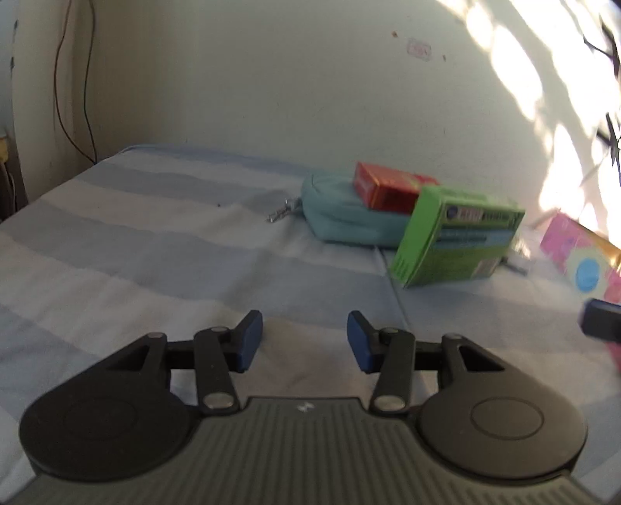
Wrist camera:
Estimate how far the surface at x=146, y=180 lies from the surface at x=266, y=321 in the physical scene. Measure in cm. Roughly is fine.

24

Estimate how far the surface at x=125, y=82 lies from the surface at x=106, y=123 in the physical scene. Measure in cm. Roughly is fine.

8

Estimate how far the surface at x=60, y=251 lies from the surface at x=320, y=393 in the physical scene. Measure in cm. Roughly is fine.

22

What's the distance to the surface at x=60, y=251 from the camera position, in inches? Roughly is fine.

7

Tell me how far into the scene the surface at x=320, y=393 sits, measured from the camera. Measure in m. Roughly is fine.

0.14

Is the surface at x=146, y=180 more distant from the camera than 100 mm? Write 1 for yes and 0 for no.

1

